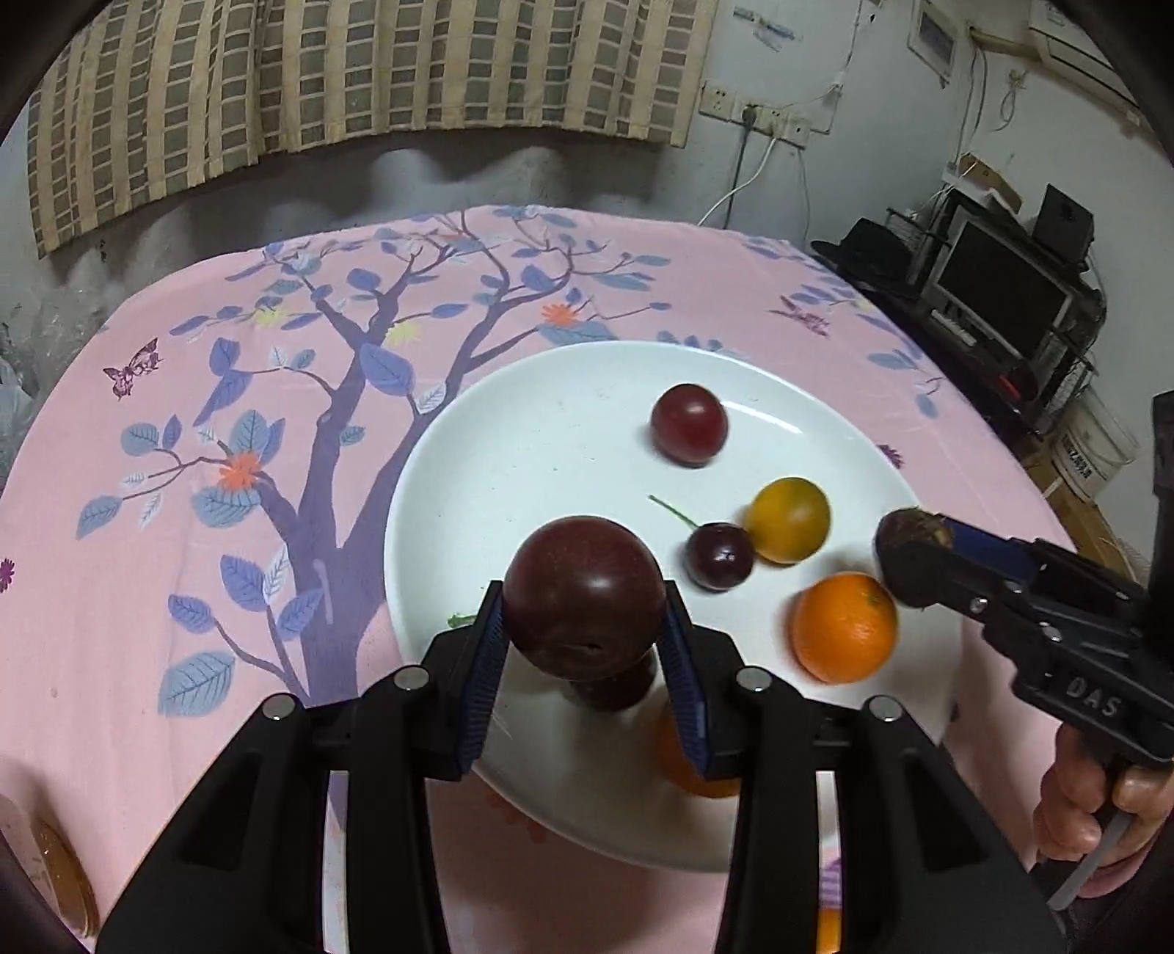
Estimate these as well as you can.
To slide the yellow-orange tomato located at column 787, row 519 horizontally in the image until it touches the smooth dark red plum, which way does the yellow-orange tomato located at column 787, row 519 move, right or left?
Answer:
left
Cutting a taut straight cable from the camera to each object, which object, the smooth dark red plum or the dark cherry located at column 720, row 556, gets the shorter cable?
Answer:
the smooth dark red plum
If the smooth dark red plum and the yellow-orange tomato located at column 787, row 519 were both pushed leftward across the camera's view, which of the smooth dark red plum or the yellow-orange tomato located at column 787, row 519 would be in the lead?
Answer:
the smooth dark red plum
